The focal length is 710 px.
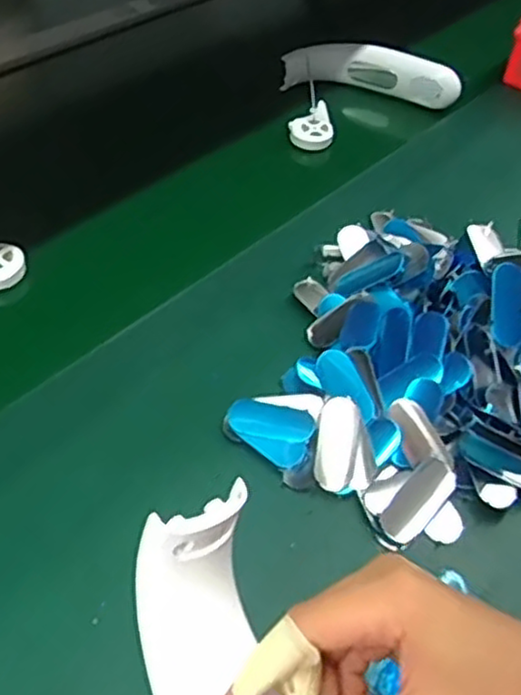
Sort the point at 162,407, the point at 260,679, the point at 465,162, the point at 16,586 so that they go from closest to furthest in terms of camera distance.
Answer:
the point at 260,679, the point at 16,586, the point at 162,407, the point at 465,162

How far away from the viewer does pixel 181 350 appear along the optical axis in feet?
1.770

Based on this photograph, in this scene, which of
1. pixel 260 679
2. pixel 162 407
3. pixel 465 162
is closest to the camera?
pixel 260 679

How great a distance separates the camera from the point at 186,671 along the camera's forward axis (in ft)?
0.924

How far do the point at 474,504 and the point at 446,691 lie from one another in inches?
8.05

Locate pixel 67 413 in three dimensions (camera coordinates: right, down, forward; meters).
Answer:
(-0.126, 0.041, 0.480)

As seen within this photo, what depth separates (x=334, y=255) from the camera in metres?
0.583

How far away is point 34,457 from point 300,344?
20.2 centimetres

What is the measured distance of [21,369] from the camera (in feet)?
1.945

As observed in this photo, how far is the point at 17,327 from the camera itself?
0.590 metres

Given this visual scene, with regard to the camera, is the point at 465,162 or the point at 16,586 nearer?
the point at 16,586

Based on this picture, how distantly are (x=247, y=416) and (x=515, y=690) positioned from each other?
0.816ft

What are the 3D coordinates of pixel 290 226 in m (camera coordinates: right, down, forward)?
(0.026, -0.104, 0.593)

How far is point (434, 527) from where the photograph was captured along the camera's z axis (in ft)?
1.484

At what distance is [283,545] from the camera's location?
45.2 cm

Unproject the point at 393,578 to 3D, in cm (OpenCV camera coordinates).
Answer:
(5.0, 8.5, 27.8)

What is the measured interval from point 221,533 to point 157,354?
0.887 feet

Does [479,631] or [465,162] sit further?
[465,162]

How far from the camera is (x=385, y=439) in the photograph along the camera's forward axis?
0.464 meters

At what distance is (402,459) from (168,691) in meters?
0.230

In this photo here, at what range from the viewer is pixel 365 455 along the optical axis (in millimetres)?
460

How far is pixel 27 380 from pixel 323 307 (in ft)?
0.820

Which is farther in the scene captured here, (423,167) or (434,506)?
(423,167)
